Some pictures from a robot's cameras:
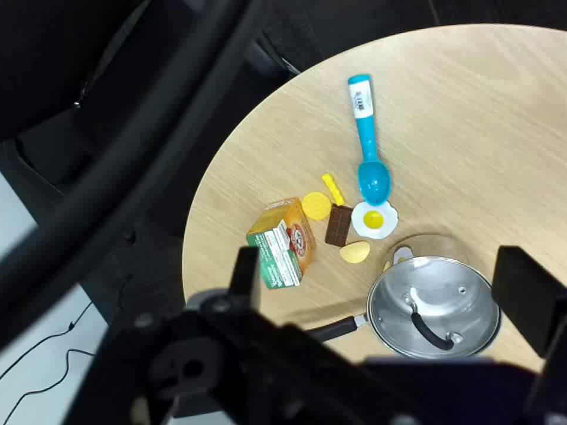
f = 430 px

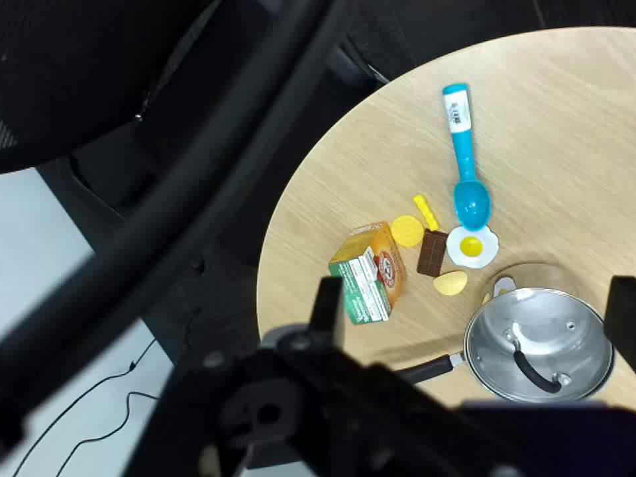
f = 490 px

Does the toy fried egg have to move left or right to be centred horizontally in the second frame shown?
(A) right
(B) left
(B) left
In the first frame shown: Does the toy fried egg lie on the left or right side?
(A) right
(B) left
(A) right
